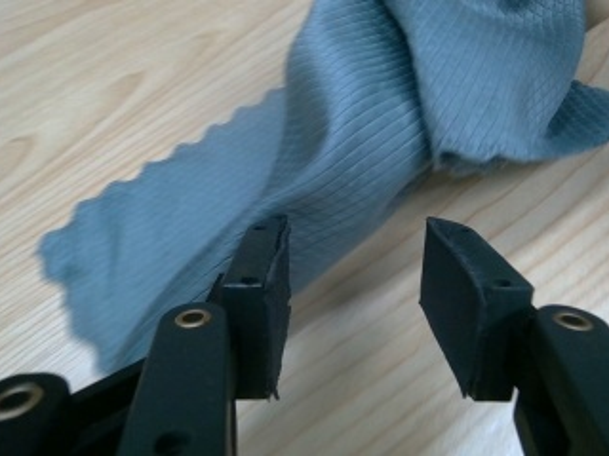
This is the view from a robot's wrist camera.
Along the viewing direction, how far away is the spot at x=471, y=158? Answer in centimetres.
10.4

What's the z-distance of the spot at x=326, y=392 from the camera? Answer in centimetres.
11.9

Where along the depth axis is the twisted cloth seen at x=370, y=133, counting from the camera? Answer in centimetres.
9.5

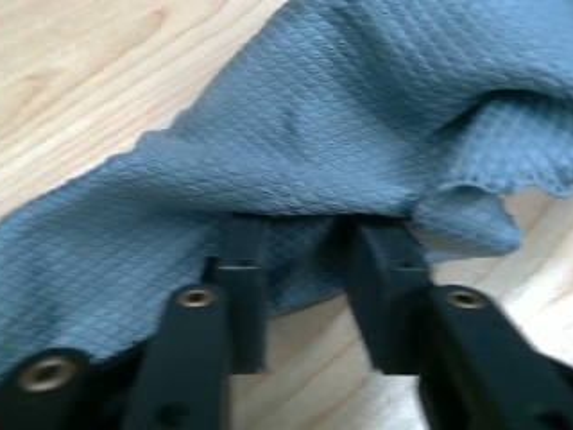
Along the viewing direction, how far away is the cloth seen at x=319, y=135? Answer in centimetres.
9.3

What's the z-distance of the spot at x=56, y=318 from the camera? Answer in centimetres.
8.9

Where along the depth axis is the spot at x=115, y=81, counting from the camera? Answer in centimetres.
13.2

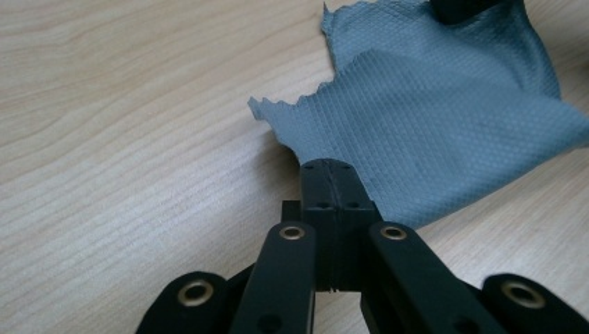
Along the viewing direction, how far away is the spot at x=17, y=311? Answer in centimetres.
11.1

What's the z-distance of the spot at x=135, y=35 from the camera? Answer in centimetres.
17.4

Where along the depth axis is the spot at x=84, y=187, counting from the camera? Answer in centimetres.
13.3

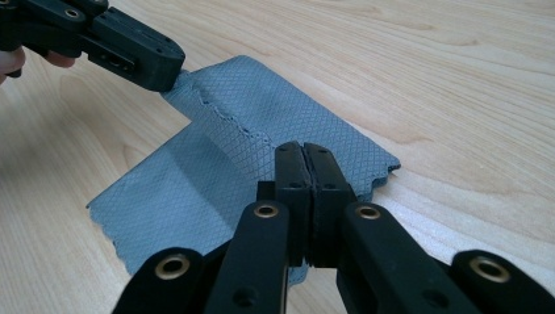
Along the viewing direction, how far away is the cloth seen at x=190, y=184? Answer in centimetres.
16.7

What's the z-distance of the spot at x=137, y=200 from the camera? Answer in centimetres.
17.3

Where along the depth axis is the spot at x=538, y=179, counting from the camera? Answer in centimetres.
14.6

